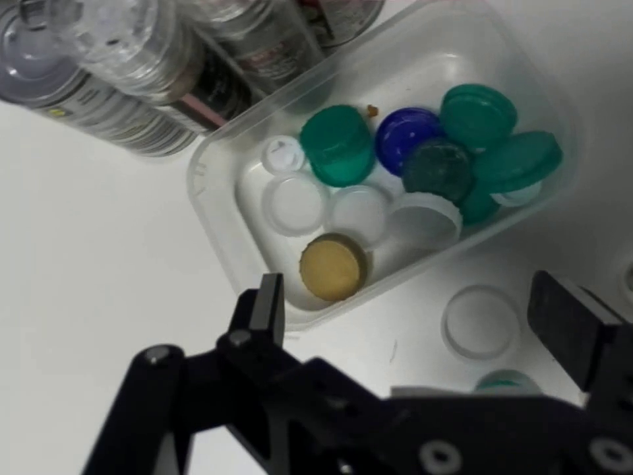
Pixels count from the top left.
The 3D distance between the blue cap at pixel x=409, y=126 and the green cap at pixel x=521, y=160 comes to 65 millimeters.
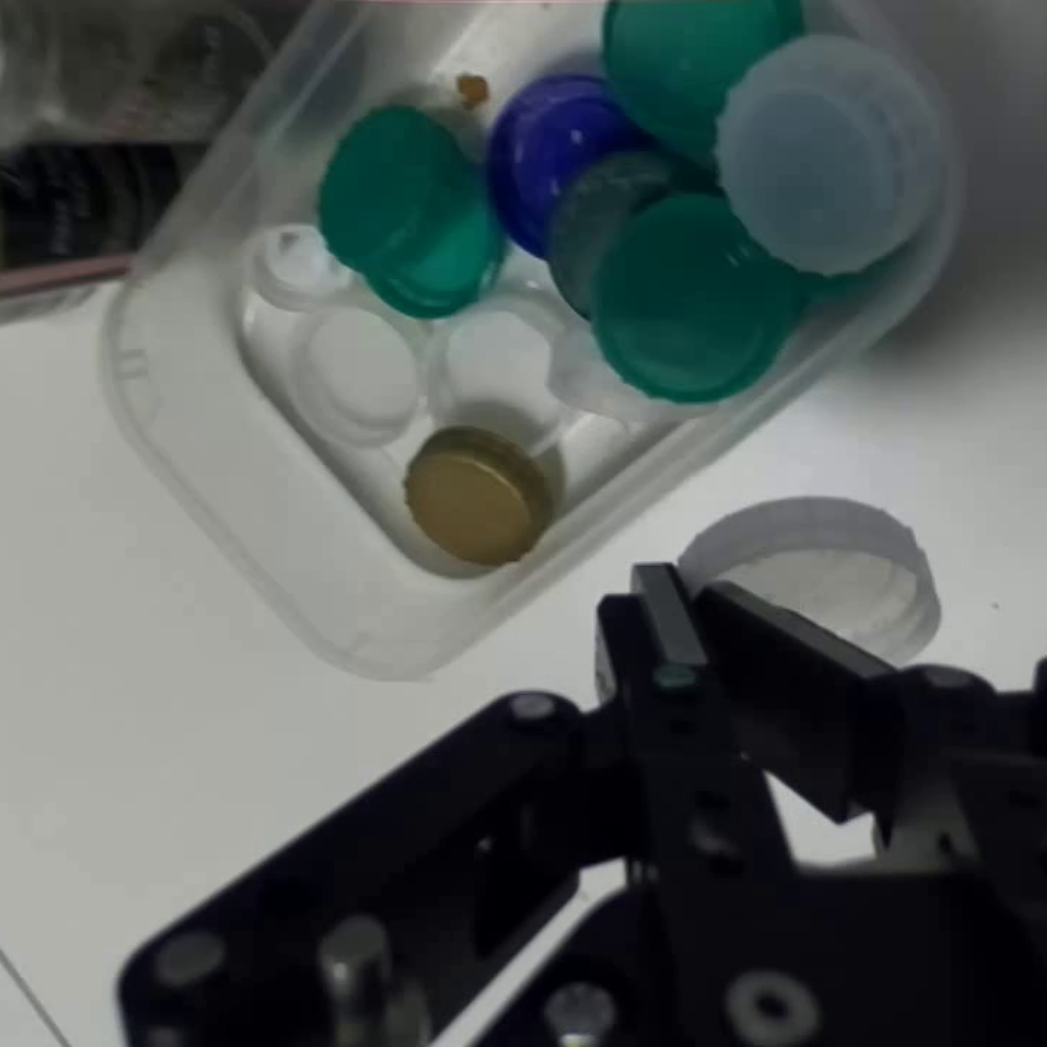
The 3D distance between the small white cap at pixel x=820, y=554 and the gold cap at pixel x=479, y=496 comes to 105 millimeters.
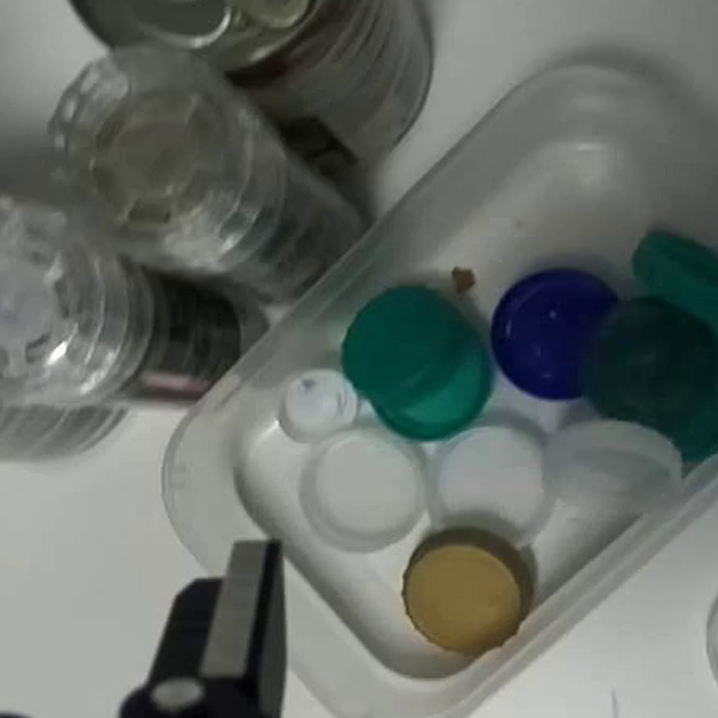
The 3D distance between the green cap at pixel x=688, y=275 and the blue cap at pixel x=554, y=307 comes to 39 millimeters.
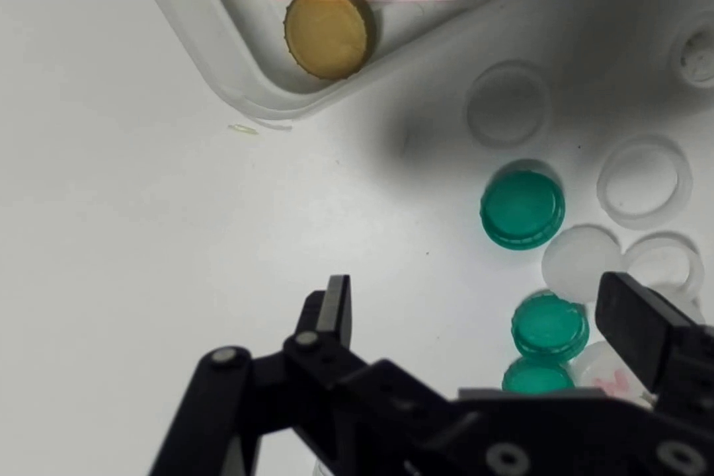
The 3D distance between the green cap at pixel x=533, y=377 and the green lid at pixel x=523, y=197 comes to 108 millimeters.
